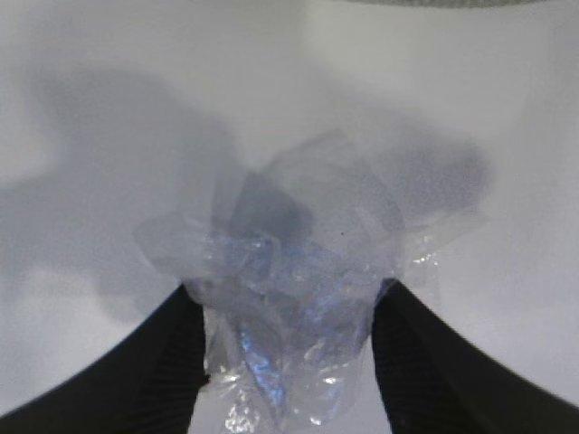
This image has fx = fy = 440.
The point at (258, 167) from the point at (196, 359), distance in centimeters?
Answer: 5.7 cm
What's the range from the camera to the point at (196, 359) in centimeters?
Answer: 10.7 cm
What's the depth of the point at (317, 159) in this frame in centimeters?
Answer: 13.8 cm
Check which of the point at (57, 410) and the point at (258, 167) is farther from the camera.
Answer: The point at (258, 167)
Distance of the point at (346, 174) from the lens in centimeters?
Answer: 14.0 cm
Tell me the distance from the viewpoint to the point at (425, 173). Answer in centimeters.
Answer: 14.5 cm
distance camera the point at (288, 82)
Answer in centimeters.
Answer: 13.3 cm
